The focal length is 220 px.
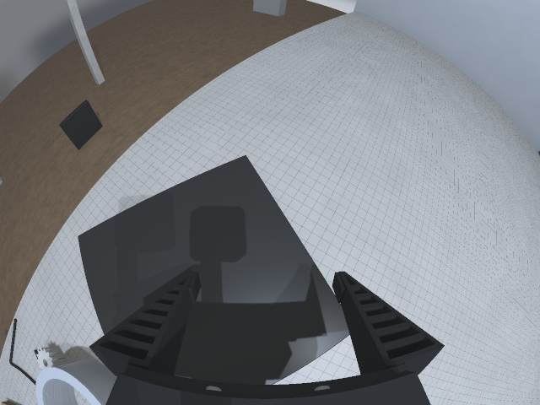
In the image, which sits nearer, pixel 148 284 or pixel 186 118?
pixel 148 284

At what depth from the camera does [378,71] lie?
361 millimetres

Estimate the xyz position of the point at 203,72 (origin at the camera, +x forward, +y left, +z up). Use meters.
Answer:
(1.357, 0.479, 0.943)

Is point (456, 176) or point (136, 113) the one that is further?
point (136, 113)

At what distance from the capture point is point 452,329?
0.16m

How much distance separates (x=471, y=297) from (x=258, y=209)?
0.29 metres

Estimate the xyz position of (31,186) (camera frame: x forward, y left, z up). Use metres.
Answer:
(0.835, 1.568, 0.108)

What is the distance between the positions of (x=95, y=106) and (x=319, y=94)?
5.544ft

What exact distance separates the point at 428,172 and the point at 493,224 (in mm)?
168

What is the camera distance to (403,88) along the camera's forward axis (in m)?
0.35

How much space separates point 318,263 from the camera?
0.607ft

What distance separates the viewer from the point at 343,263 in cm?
18.7

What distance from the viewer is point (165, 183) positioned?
0.20 m

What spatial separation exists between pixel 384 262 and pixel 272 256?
115 millimetres

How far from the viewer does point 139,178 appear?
0.668 feet

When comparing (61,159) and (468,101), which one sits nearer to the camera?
(468,101)

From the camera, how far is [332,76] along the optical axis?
12.63 inches

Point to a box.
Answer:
(240, 268)
